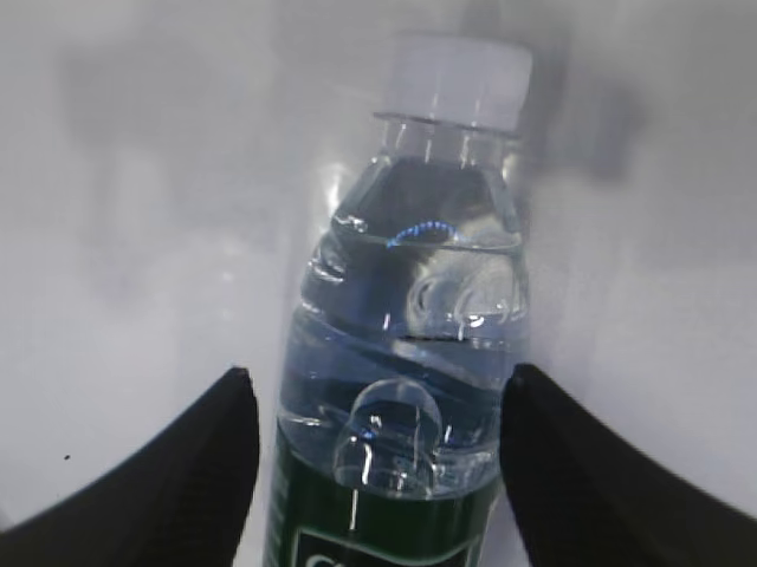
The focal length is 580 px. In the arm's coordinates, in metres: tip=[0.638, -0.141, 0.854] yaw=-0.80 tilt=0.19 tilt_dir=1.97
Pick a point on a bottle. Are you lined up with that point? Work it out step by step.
Bottle: pixel (408, 319)
Where the gripper would land: (374, 381)
Gap right in the picture ≈ 0.006 m
Gap up in the picture ≈ 0.011 m
Picture right, in the arm's axes = (cos(yaw), sin(yaw)) = (cos(-0.80), sin(-0.80)) = (0.697, -0.717)
Picture up, in the arm's axes = (-sin(yaw), cos(yaw)) = (0.717, 0.697)
Move = gap right × picture right + gap up × picture up = 0.006 × (0.697, -0.717) + 0.011 × (0.717, 0.697) = (0.012, 0.003) m
Target = tip + move = (0.638, -0.141) + (0.012, 0.003) = (0.650, -0.138) m
Distance to move = √(0.012² + 0.003²) = 0.012 m
Lined up (within 0.02 m)? 0.012 < 0.02, so yes
